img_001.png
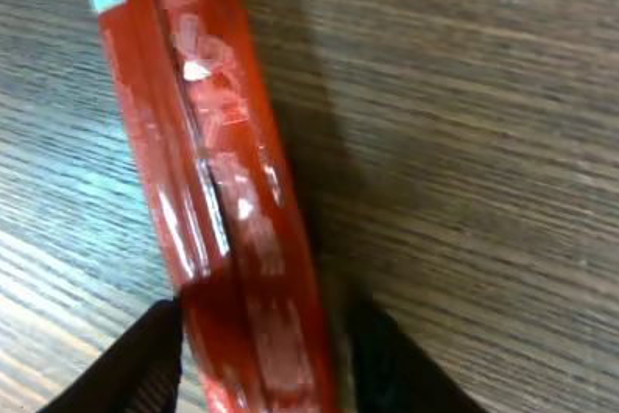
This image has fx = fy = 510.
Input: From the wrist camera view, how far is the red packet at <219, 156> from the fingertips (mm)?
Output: ~34 mm
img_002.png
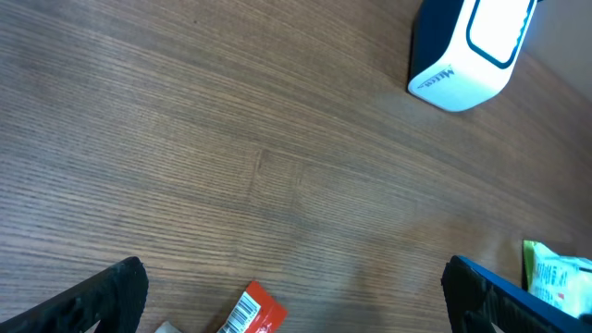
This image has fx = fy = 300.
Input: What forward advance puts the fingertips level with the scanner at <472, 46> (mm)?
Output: ~213 mm
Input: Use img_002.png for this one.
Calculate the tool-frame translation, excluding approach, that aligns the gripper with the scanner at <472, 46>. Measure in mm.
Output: 155 mm right, then 52 mm up
